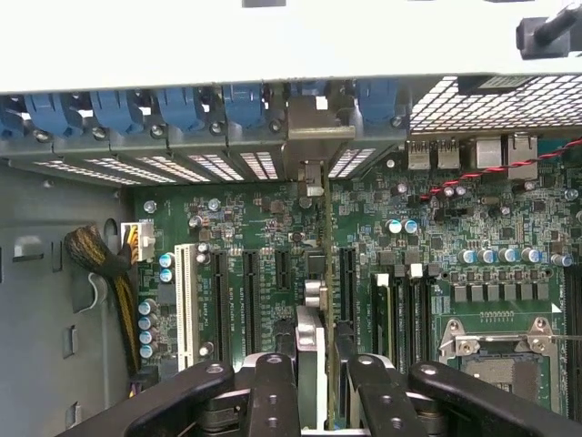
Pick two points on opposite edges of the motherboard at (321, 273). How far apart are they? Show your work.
Physical size ≈ 27.8 cm
Edges: (139, 264), (571, 287)
Size in the image = √((571 - 139)² + (287 - 264)²) = 433 px
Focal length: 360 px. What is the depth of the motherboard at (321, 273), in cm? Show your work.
Distance from the camera = focal length × physical size / size in the image = 360 × 27.8 / 433 = 23.1 cm
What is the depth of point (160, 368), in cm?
22.8
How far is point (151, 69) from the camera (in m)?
0.080
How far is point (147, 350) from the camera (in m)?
0.225
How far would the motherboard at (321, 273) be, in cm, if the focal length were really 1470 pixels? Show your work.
Distance from the camera = focal length × physical size / size in the image = 1470 × 27.8 / 433 = 94.4 cm
